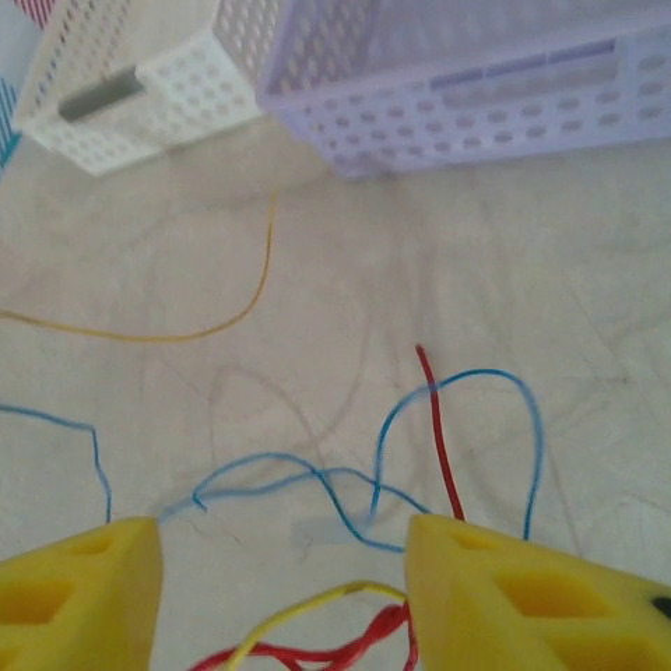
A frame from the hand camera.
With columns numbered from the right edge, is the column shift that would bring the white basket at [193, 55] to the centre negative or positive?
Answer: negative
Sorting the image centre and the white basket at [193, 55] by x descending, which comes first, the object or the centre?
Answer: the centre
